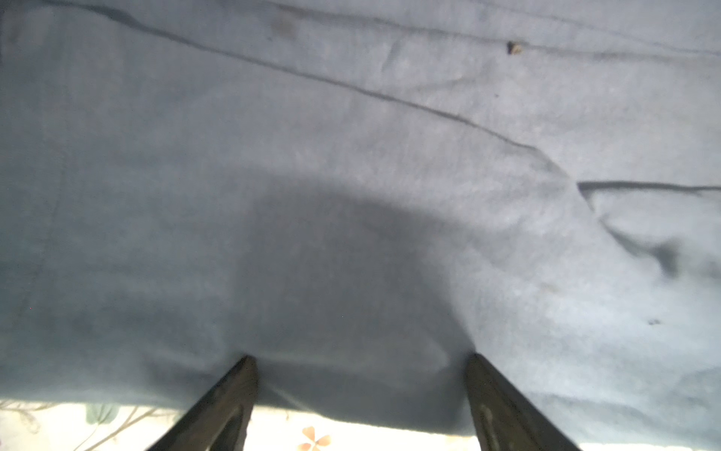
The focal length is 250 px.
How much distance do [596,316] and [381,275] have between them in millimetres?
76

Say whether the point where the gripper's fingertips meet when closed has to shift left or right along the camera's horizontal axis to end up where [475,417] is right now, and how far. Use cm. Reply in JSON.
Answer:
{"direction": "right", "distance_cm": 4.0}

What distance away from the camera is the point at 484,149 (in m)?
0.088

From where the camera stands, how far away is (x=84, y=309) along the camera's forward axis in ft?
0.298

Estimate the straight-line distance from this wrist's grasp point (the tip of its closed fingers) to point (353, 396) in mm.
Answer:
12

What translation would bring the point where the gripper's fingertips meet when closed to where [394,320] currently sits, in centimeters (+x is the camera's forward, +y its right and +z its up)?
(0.0, 1.3, 1.8)

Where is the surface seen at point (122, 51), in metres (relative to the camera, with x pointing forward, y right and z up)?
(0.088, -0.083, 0.057)

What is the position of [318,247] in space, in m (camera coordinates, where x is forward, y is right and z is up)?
(0.094, -0.016, -0.007)

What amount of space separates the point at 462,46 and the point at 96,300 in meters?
0.156

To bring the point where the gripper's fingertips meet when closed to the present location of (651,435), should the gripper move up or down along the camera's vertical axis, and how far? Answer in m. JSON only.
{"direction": "down", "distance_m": 0.024}

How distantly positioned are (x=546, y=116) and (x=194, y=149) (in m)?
0.125

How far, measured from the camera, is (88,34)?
0.087 m

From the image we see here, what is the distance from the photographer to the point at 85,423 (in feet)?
0.323

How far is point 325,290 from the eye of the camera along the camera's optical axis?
95mm

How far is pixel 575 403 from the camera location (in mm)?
96

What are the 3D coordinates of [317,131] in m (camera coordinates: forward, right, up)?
(0.090, -0.015, 0.031)

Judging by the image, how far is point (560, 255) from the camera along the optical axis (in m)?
0.087

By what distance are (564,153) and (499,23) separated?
0.048m

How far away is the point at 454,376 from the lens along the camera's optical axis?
3.77 inches

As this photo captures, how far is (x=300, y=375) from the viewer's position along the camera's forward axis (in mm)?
97

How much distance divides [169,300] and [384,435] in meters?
0.096

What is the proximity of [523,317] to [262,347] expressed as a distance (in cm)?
9.6
